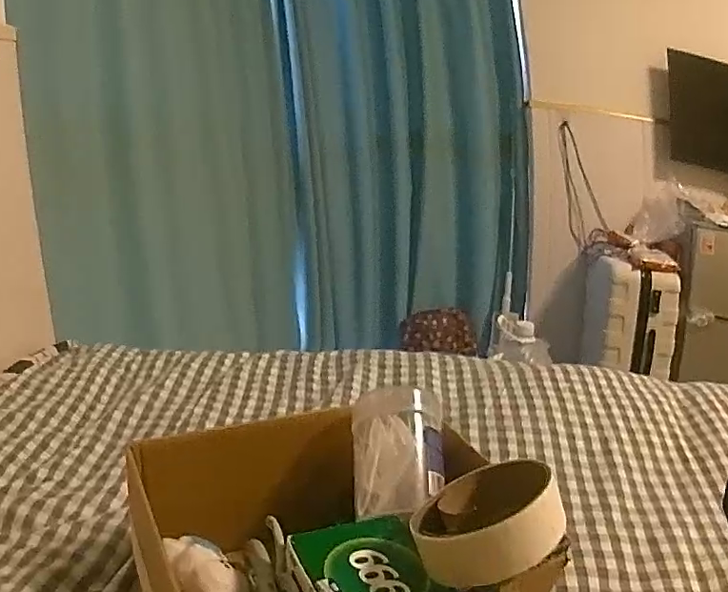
Depth-wise, point [293, 581] or point [74, 141]: which comes first? Format: JSON
Answer: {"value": "point [293, 581]"}
How far is the green packet from me, looking through this camera? (in millimetres) Format: JSON
Answer: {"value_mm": 273}
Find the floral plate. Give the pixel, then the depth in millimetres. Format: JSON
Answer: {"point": null, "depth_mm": null}
